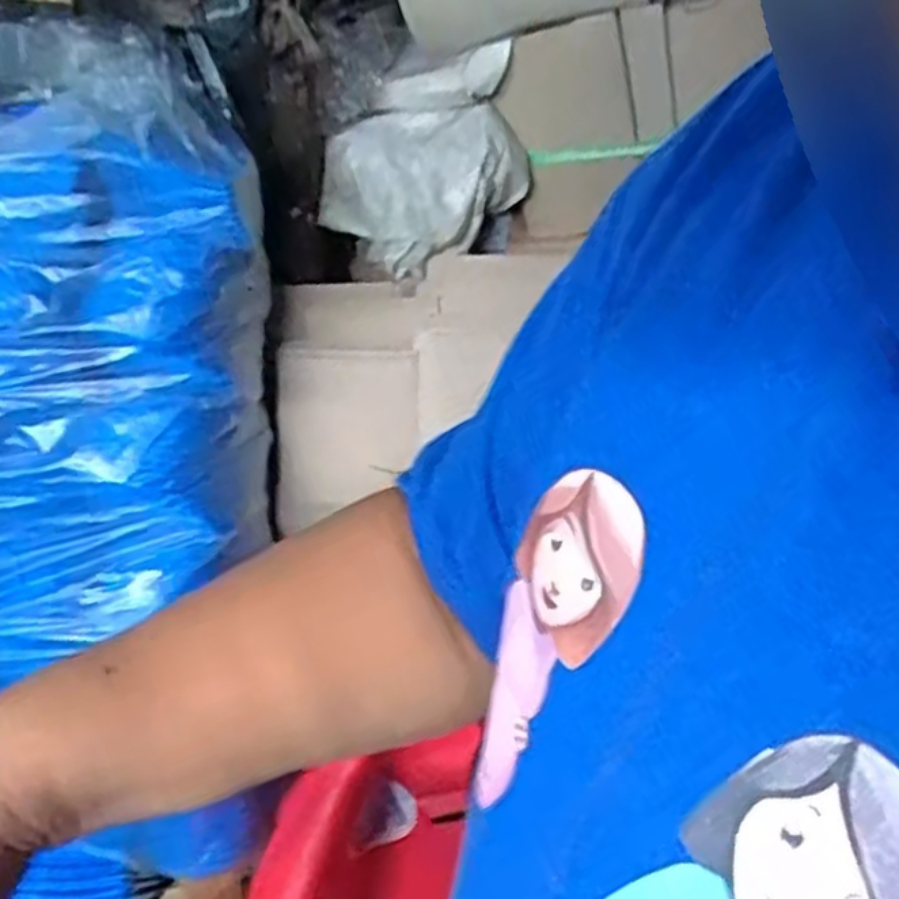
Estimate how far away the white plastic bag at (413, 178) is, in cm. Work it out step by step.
Opposite edges: (413, 43), (413, 285)
Physical span: about 18.7 cm
Span in pixels = 285 - 43 = 242 px
Focal length: about 930 px
Depth = focal length * physical span / span in pixels = 930 * 18.7 / 242 = 71.9 cm
